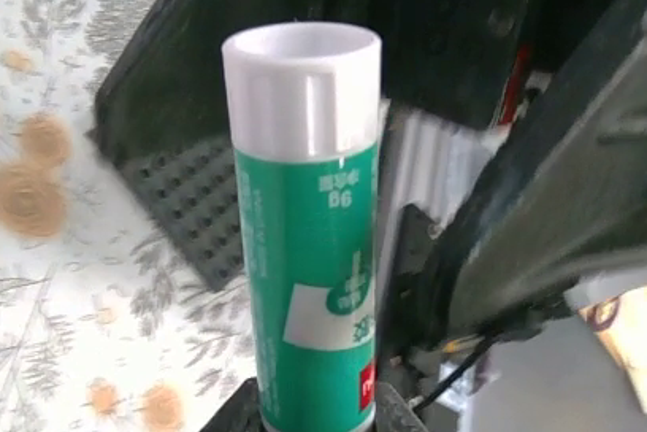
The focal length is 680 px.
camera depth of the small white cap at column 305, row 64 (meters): 0.078
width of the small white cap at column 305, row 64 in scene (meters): 0.019
